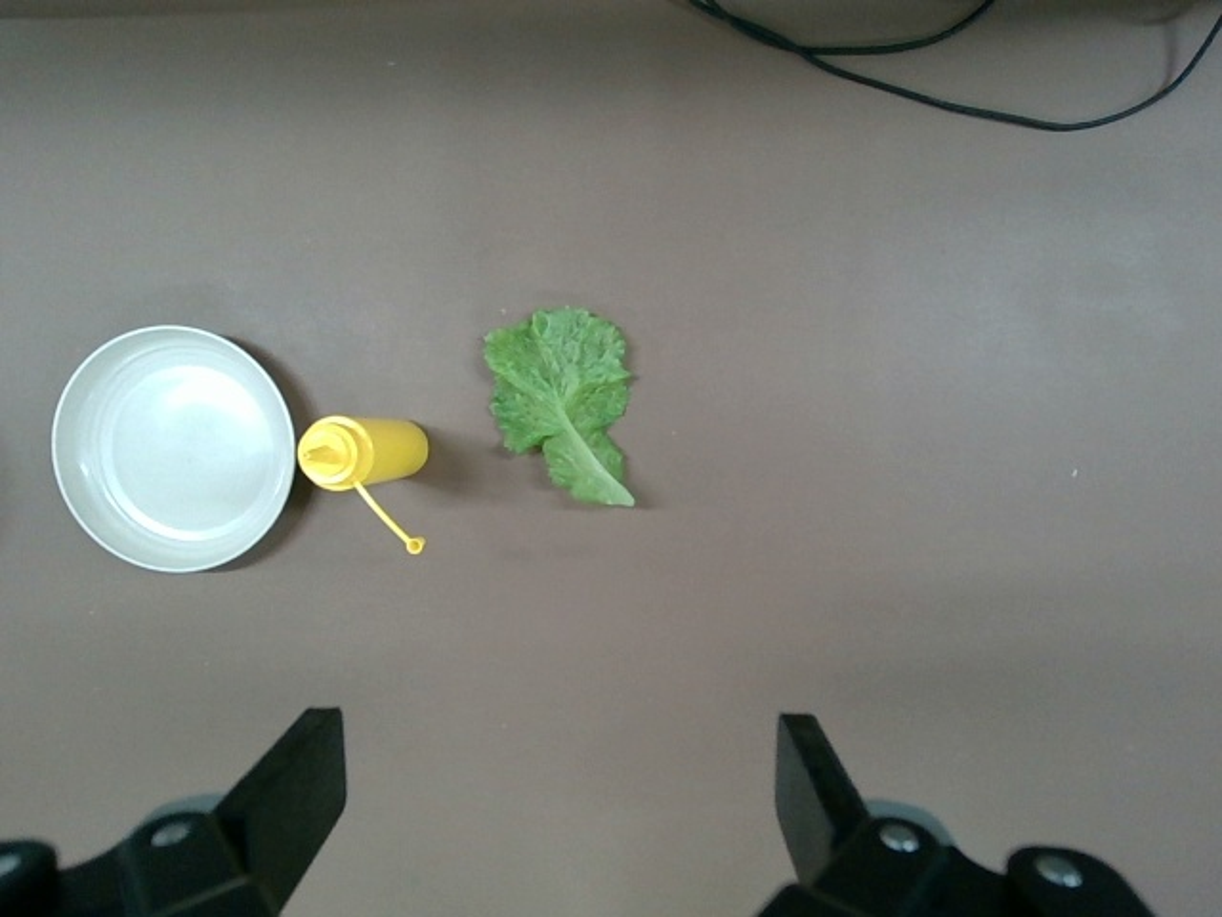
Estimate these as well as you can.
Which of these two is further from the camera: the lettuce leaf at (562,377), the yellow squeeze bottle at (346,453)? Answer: the lettuce leaf
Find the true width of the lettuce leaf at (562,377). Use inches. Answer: 4 in
